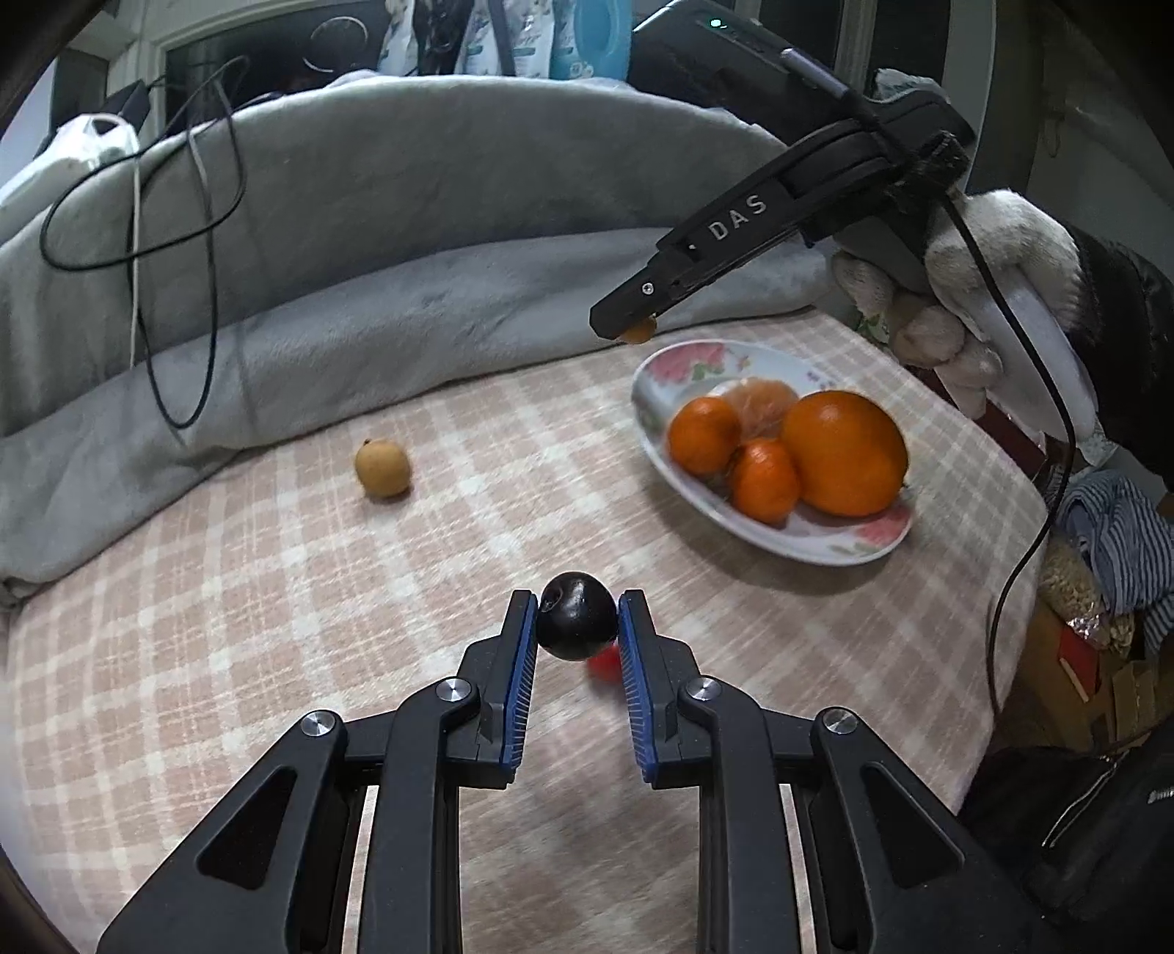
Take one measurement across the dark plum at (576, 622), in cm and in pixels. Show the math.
Actual size ~ 2.5 cm
Edges: (576, 572), (576, 661)
Size in the image = 661 - 572 = 89 px
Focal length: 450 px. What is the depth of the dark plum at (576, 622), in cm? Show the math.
Depth = focal length * actual size / size in the image = 450 * 2.5 / 89 = 12.6 cm
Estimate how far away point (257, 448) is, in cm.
22.2
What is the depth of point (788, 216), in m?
0.106
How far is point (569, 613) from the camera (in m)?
0.118
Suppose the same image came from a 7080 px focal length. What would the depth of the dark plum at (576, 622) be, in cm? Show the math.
Depth = focal length * actual size / size in the image = 7080 * 2.5 / 89 = 198.9 cm
